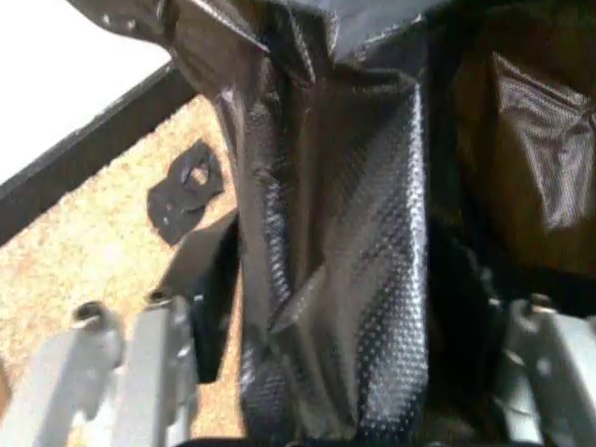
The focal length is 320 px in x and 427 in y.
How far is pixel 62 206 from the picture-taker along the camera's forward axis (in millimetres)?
353

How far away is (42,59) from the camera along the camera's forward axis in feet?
0.87

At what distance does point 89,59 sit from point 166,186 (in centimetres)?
11.5

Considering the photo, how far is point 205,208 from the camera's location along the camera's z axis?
358 millimetres

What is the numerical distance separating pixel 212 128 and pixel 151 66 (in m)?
0.08

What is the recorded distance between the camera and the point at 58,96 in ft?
0.96

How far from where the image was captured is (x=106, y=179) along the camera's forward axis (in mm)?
363

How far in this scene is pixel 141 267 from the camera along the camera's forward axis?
0.34 m

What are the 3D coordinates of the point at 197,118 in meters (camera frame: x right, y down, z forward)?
(-0.121, -0.095, 0.385)

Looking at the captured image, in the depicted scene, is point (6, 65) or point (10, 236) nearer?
point (6, 65)

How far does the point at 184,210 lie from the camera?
356mm

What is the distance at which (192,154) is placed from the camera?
1.220ft

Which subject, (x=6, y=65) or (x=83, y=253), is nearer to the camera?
(x=6, y=65)

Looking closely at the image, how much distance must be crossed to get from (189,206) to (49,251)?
0.15m

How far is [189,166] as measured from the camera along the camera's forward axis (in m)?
0.37

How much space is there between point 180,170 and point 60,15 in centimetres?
14.7

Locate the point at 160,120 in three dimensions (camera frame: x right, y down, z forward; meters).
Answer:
(-0.161, -0.091, 0.378)

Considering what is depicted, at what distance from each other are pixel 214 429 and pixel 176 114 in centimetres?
26.7

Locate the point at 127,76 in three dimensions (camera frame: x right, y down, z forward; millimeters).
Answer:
(-173, -112, 325)

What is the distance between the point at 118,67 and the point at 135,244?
0.444ft
